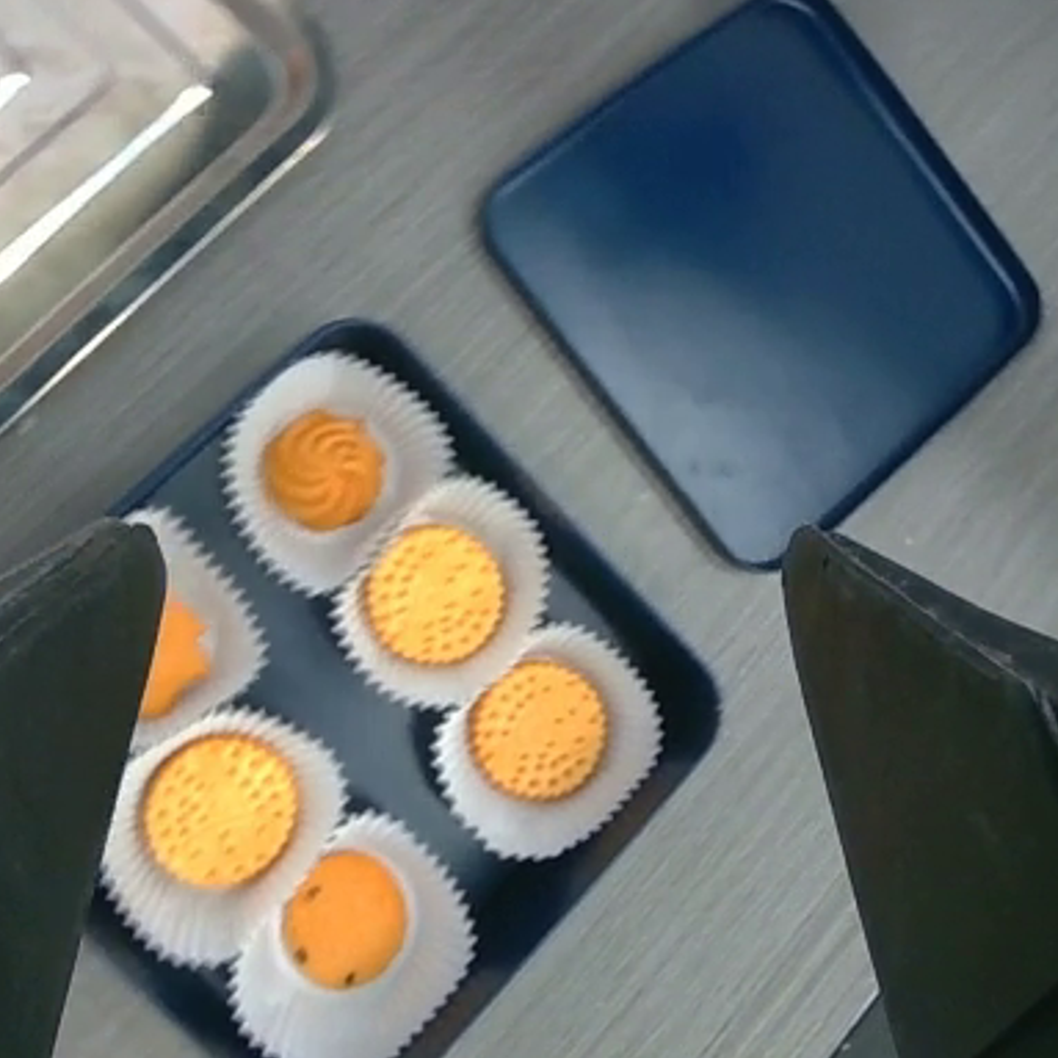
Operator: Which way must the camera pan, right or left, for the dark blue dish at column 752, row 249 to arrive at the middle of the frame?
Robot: Right.
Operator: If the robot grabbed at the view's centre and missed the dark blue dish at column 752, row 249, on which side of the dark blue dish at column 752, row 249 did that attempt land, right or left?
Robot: Left.
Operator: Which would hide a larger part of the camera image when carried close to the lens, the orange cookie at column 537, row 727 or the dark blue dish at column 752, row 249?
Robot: The dark blue dish.
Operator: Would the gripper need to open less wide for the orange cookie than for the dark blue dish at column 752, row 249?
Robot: Yes.
